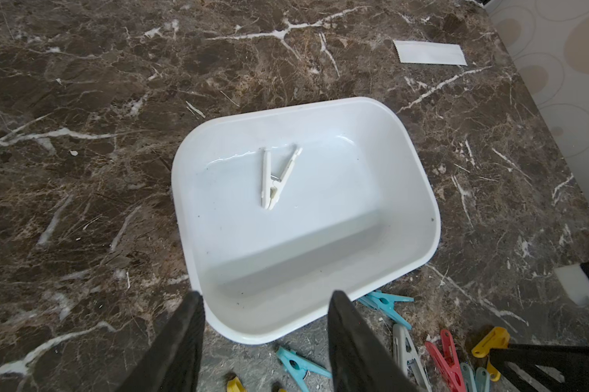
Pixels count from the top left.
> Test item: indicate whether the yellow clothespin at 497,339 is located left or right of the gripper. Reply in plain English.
Right, as far as I can tell.
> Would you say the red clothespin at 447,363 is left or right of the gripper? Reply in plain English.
Right, as far as I can tell.
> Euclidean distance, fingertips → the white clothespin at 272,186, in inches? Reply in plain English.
6.9 in away.
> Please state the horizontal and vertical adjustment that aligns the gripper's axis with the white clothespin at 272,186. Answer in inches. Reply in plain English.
The alignment correction needed for the white clothespin at 272,186 in the gripper frame is 0.3 in to the right and 2.2 in down.
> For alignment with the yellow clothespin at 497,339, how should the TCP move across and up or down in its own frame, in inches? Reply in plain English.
It's 10.7 in to the right and 8.8 in down in the gripper's frame.
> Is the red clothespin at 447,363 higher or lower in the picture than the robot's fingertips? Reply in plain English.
In the picture, the red clothespin at 447,363 appears lower than the robot's fingertips.
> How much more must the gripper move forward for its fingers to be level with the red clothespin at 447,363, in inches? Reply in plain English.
3.7 in ahead.
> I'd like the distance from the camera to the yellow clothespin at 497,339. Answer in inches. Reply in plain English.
About 11.9 in from the camera.
